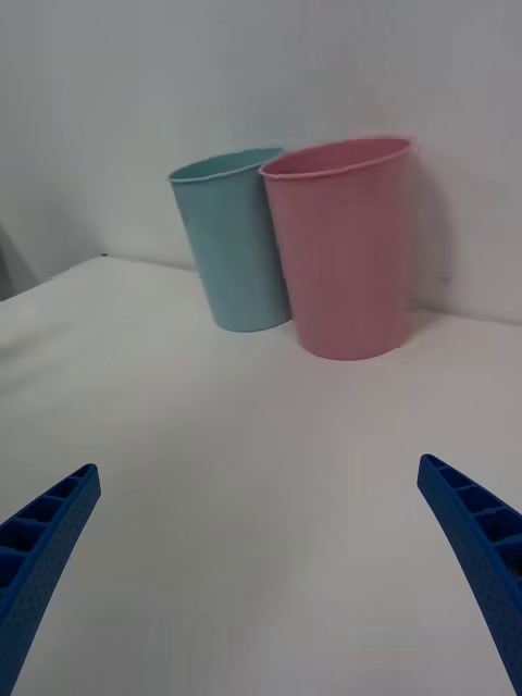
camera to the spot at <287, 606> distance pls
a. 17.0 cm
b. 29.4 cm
b

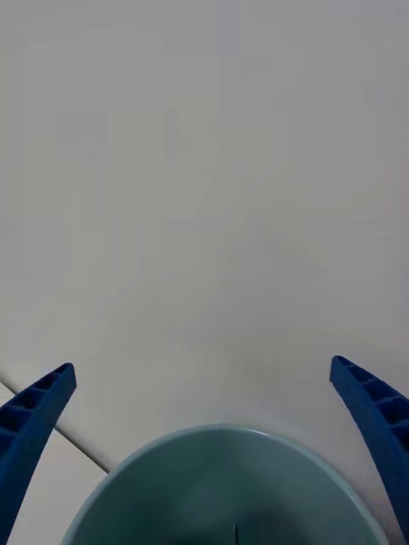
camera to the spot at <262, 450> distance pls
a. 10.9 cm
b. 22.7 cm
b

